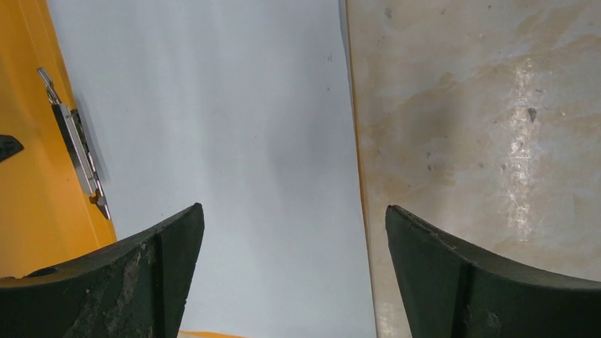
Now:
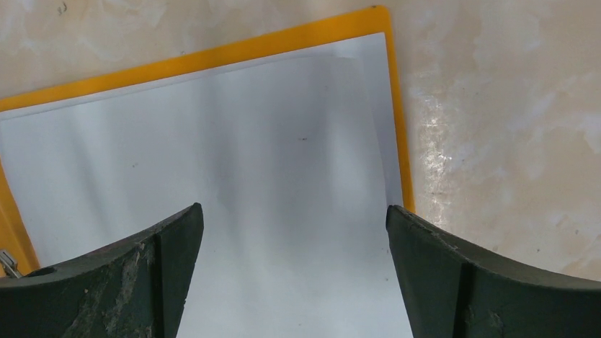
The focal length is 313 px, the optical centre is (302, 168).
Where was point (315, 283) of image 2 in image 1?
[275, 73]
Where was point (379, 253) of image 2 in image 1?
[328, 32]
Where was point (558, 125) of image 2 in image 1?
out of view
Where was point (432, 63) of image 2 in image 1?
out of view
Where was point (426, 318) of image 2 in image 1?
on the gripper
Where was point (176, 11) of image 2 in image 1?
out of view
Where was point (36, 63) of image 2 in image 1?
out of view
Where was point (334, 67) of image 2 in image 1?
out of view
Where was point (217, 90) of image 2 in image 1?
out of view
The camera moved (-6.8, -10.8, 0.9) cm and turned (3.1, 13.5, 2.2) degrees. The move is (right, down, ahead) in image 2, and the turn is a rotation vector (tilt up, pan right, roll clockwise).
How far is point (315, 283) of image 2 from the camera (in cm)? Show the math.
In image 1: (275, 73)
Lens distortion: small
Without the rotation = (275, 73) rotated by (-3.1, -13.5, -2.2) degrees = (195, 90)
Shift in y = 90 - 283 = -193 px
Pixels from centre = 90 - 168 = -78 px
Depth = (focal length * move down - pixels from centre * move ahead) / shift = (313 * (-10.8) - (-78) * 0.9) / (-193) = (-3380.4 - (-70.2)) / (-193) = -3310.2 / (-193) = 17.2 cm
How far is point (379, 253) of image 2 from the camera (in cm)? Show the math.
In image 1: (328, 32)
Lens distortion: small
Without the rotation = (328, 32) rotated by (-3.1, -13.5, -2.2) degrees = (249, 51)
Shift in y = 51 - 253 = -202 px
Pixels from centre = 51 - 168 = -117 px
Depth = (focal length * move down - pixels from centre * move ahead) / shift = (313 * (-10.8) - (-117) * 0.9) / (-202) = (-3380.4 - (-105.3)) / (-202) = -3275.1 / (-202) = 16.2 cm
